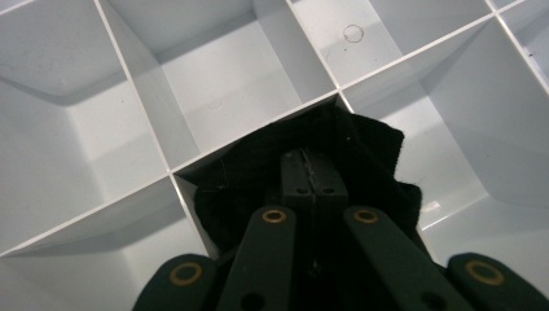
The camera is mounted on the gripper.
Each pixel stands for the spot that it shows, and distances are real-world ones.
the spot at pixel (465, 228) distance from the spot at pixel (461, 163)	3 centimetres
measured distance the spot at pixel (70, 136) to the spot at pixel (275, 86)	11 centimetres
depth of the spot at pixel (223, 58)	15 centimetres
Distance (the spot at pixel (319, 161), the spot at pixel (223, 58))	10 centimetres
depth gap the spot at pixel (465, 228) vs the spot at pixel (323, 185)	6 centimetres
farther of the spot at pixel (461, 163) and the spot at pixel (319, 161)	the spot at pixel (461, 163)
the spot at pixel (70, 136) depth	14 centimetres
